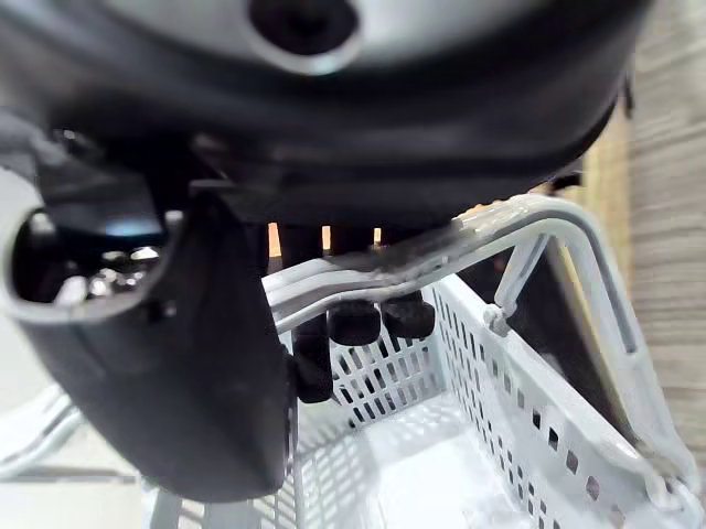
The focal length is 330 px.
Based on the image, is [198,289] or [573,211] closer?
[198,289]

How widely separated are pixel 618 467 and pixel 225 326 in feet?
0.541

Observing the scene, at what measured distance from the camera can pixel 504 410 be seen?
248 mm

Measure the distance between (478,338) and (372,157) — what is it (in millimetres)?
222

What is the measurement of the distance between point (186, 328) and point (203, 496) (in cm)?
5.0

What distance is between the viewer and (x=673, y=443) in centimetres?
13.0

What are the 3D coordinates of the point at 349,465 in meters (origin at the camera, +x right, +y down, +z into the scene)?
(-0.013, 0.239, 0.410)

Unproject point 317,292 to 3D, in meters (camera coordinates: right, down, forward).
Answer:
(-0.013, 0.007, 0.100)

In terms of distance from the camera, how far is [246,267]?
0.226 ft

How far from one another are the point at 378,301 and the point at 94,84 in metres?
0.084

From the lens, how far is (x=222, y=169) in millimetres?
59

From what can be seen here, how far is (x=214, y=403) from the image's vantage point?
0.070 metres

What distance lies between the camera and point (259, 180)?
6.2 centimetres

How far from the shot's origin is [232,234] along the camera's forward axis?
63 millimetres

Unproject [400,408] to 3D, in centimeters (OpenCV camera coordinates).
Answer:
(5.2, 17.4, 42.1)

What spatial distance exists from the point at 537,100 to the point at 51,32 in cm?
6.9

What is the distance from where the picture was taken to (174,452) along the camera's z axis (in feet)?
0.226

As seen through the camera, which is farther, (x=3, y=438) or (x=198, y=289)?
(x=3, y=438)

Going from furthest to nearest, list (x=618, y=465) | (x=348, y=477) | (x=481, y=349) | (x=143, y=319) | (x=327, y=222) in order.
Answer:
(x=348, y=477), (x=481, y=349), (x=618, y=465), (x=327, y=222), (x=143, y=319)

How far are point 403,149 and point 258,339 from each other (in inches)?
2.03

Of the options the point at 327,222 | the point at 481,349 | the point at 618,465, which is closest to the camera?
the point at 327,222

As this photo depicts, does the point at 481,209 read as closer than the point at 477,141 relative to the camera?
No

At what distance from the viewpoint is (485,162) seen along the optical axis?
0.065m
